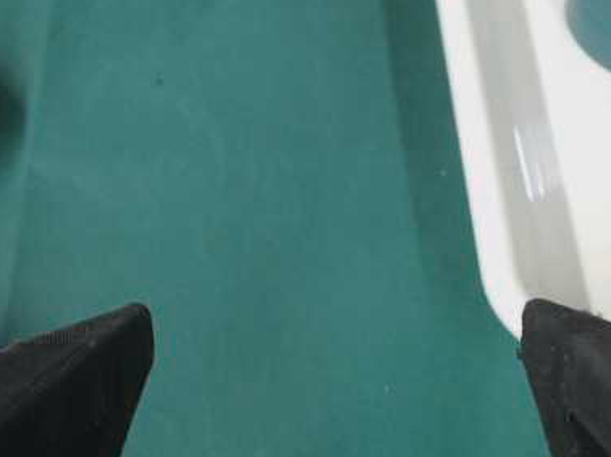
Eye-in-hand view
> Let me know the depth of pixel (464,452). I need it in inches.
12.0
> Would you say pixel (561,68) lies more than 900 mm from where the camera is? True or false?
false
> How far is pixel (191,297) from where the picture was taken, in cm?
33.6
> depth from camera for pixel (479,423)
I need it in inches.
12.2
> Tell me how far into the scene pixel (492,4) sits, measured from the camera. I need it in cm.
40.0
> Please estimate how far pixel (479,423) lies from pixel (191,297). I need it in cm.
9.9
